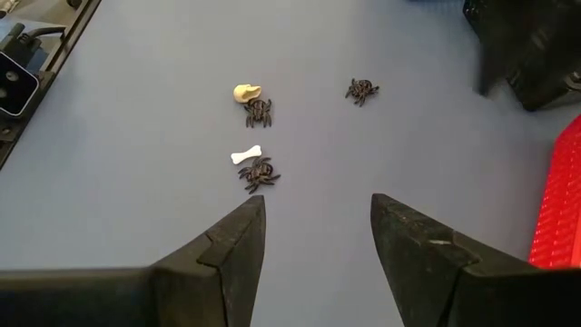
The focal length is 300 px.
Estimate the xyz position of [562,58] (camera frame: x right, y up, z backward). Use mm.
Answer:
(187, 71, -201)

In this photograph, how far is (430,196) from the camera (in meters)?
0.23

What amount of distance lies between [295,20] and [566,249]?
29.2 centimetres

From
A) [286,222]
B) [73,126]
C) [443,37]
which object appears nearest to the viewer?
[286,222]

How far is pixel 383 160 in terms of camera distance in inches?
9.52

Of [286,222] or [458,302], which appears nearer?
[458,302]

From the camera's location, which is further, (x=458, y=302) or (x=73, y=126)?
(x=73, y=126)

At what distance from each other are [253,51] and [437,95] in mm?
181

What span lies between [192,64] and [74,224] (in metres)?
0.17

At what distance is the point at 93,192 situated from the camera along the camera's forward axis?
0.795 ft

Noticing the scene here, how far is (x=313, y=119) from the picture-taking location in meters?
0.26

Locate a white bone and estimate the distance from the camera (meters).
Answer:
(246, 154), 0.246 meters

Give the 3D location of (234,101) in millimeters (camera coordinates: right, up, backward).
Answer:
(-51, 56, -273)

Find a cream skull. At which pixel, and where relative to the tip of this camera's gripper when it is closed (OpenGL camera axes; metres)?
(246, 91), offset (-0.049, 0.081, -0.153)

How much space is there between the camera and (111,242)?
8.82 inches

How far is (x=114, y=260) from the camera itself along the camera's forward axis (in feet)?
0.72

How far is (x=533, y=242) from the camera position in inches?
8.18

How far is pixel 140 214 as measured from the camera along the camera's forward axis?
232 millimetres

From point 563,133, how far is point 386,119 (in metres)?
0.13
